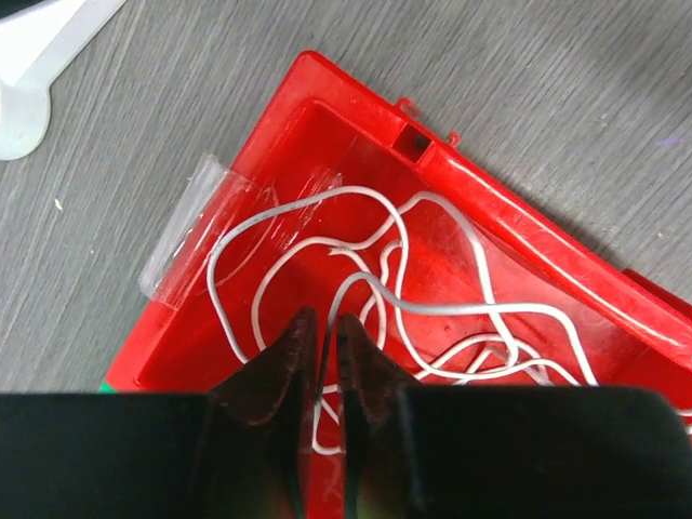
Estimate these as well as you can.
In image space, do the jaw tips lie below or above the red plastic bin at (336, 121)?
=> below
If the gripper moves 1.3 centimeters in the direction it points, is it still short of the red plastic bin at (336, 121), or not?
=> yes
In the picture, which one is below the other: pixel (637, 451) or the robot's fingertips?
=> pixel (637, 451)
